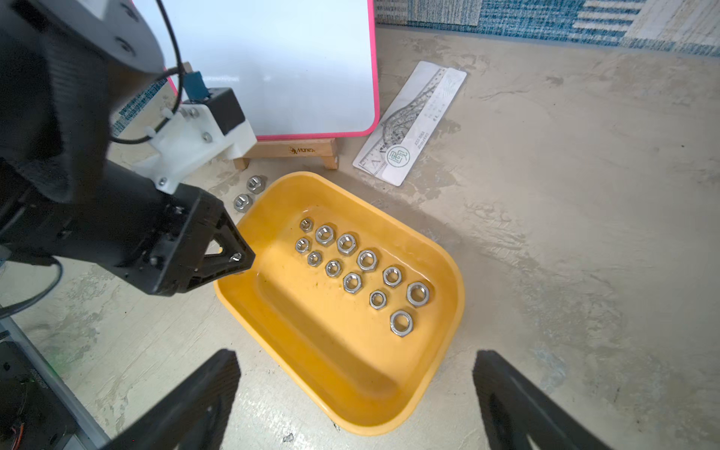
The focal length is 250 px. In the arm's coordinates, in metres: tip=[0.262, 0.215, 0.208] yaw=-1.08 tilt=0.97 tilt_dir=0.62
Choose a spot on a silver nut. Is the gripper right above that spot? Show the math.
Silver nut: at (418, 293)
Going straight down, the gripper lands at: (389, 369)
Gap right in the image ≈ 0.037 m
Gap up in the image ≈ 0.072 m
Image right, in the arm's axes = (cos(yaw), sin(yaw)) = (cos(-1.08), sin(-1.08)) = (0.471, -0.882)
Image up, in the arm's axes = (-sin(yaw), cos(yaw)) = (0.882, 0.471)
Move = gap right × image right + gap up × image up = 0.037 × (0.471, -0.882) + 0.072 × (0.882, 0.471) = (0.081, 0.001) m
Target = tip + move = (0.262, 0.215) + (0.081, 0.001) = (0.343, 0.216) m
Distance to move = √(0.081² + 0.001²) = 0.081 m
Lined up (within 0.02 m)? 0.081 ≥ 0.02, so no
